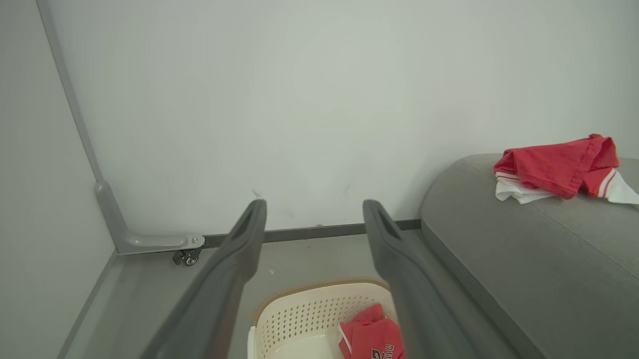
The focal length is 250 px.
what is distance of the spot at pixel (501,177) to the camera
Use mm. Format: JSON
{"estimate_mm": 552}
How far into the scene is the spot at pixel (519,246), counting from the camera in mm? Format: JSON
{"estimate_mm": 498}
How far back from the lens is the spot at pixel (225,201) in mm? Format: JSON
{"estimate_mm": 649}
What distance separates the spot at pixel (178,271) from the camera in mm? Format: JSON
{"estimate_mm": 623}
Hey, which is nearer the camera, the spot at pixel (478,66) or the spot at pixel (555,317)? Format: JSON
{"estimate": "spot at pixel (555,317)"}
